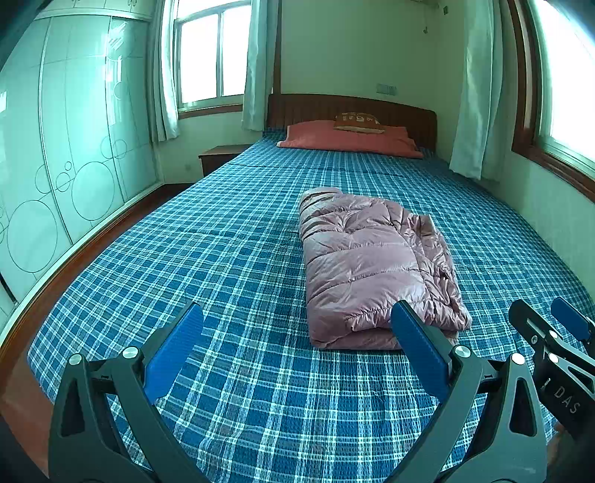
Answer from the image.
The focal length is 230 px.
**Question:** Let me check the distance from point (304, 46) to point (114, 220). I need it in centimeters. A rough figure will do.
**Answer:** 228 cm

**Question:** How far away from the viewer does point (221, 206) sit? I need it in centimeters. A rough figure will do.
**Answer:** 65 cm

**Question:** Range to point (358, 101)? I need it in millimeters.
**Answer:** 1592 mm

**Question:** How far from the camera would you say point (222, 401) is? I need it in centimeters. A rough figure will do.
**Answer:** 20 cm

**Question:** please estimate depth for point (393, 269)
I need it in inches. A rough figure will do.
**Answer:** 9 in

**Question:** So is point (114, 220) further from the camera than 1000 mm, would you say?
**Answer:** Yep

